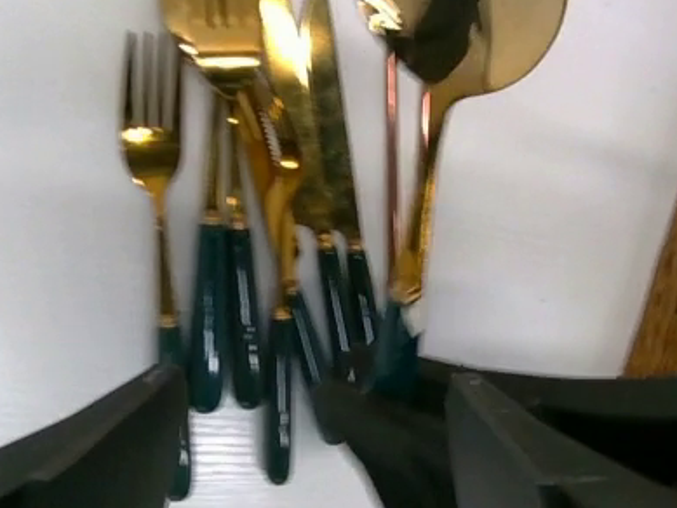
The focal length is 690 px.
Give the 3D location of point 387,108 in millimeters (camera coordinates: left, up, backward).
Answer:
(-22, 64, -311)

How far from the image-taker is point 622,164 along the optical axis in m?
0.39

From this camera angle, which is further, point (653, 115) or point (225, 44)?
point (653, 115)

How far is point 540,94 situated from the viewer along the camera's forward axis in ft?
1.16

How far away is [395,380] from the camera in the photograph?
198 mm

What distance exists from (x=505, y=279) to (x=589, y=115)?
9.9 cm

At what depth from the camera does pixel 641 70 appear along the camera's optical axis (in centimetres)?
38.4

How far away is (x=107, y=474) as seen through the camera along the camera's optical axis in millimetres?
102

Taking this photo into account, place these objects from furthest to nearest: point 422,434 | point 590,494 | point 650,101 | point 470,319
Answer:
point 650,101 → point 470,319 → point 422,434 → point 590,494

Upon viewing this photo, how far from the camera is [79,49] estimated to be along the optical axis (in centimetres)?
24.6

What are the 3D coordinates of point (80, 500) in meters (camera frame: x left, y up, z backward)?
(0.036, -0.034, -0.092)

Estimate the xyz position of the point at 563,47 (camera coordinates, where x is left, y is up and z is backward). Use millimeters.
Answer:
(-114, 104, -353)

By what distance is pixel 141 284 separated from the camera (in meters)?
0.27

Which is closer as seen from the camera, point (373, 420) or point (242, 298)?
point (373, 420)

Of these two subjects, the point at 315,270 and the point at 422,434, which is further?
the point at 315,270

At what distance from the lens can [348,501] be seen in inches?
13.59

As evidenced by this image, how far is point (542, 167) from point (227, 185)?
0.575 ft

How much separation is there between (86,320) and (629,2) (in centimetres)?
31.5

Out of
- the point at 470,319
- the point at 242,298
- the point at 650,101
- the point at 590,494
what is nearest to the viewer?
the point at 590,494

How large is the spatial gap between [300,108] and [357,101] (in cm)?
3.0

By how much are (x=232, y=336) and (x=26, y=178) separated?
0.10 m

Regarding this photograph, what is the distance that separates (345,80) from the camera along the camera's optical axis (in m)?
0.30

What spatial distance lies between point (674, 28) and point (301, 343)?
0.908 ft
